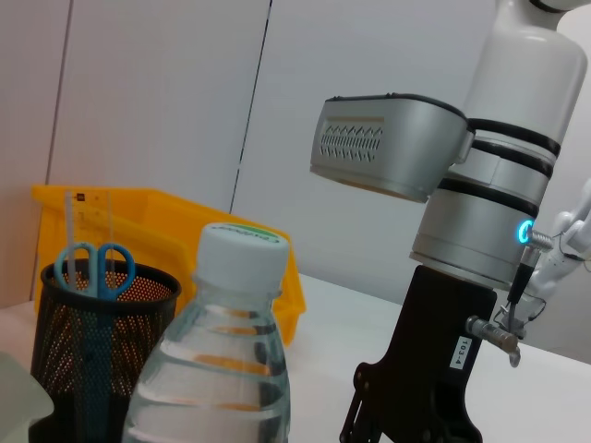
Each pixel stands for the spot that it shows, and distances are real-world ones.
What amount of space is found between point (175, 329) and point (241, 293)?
3.0 centimetres

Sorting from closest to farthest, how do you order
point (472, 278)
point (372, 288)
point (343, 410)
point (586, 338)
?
point (472, 278) → point (343, 410) → point (372, 288) → point (586, 338)

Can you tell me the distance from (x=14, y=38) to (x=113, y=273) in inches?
8.73

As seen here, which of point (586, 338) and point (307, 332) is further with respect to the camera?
point (586, 338)

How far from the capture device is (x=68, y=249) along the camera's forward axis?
0.35 m

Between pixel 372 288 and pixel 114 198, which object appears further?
pixel 372 288

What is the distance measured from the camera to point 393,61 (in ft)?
2.70

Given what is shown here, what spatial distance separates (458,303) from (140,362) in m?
0.18

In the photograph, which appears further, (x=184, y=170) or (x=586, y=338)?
(x=586, y=338)

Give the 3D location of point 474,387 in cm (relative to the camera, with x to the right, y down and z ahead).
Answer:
(18.7, 16.6, 57.4)

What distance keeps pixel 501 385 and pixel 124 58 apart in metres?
0.52

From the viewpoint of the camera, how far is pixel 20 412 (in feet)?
0.97

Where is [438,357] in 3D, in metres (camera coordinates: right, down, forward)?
(0.078, 0.070, 0.297)

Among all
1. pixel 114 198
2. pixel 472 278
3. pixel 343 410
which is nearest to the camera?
pixel 472 278

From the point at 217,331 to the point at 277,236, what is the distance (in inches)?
1.57

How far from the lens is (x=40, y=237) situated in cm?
49.8

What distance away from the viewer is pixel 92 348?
318 mm

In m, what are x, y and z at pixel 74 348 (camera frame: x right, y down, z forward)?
(-0.121, 0.070, 0.319)

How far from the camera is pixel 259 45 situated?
2.852 feet

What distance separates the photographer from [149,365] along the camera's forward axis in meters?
0.20

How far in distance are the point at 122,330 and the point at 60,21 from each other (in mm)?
312

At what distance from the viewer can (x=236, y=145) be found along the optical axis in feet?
2.90

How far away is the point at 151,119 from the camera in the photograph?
0.66 metres
